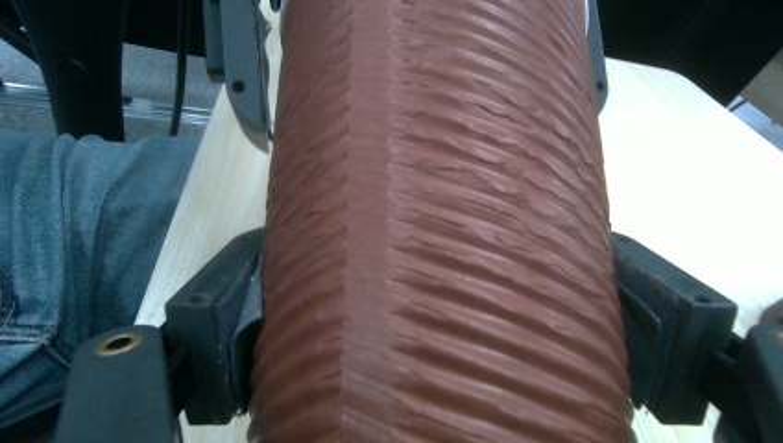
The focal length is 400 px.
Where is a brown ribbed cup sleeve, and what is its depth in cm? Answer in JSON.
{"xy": [442, 338], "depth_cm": 5.0}
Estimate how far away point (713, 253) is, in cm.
28.2
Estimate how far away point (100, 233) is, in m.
0.263
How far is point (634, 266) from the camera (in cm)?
7.3
